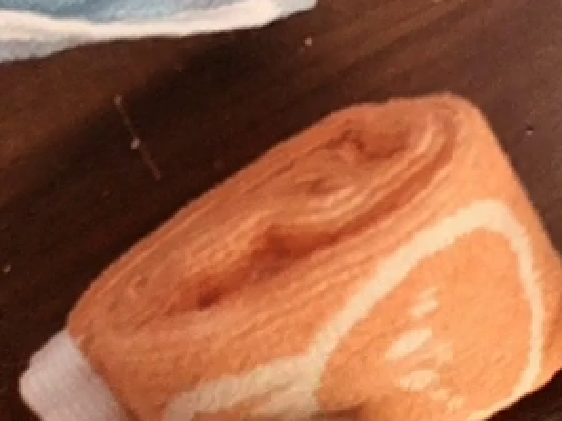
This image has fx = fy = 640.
The distance between the lens and point (193, 69) is 13 cm.
Point (31, 250) lies at roughly 11 cm from the camera.
The depth at point (117, 130) is 12 cm.
Between point (185, 399) and point (54, 218), the one closer to the camera is point (185, 399).
In this image, the depth of point (2, 166) is roughly 11 cm.
